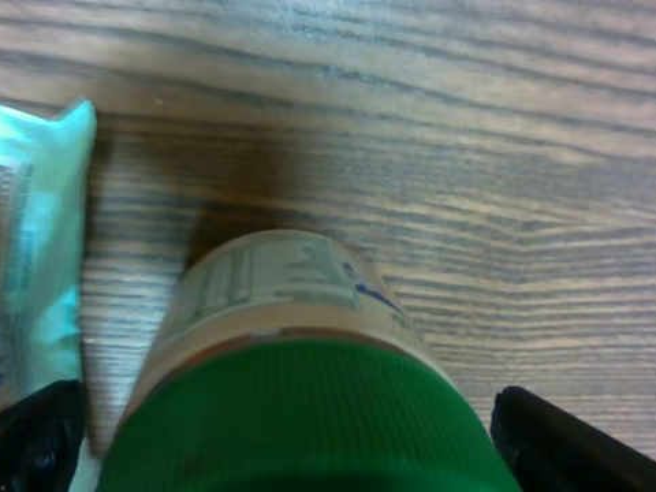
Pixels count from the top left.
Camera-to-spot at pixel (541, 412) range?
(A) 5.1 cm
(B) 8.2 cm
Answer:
B
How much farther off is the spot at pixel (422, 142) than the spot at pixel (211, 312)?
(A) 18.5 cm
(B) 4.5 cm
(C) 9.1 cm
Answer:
B
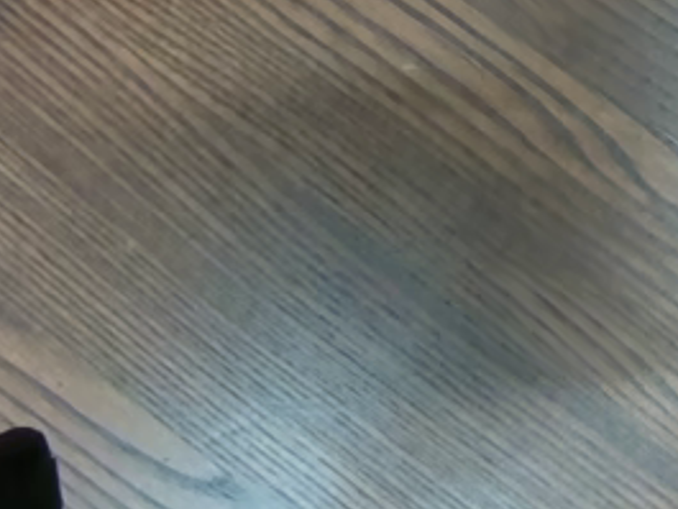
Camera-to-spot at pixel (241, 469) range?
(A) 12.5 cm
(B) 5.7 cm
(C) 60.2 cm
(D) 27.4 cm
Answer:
D
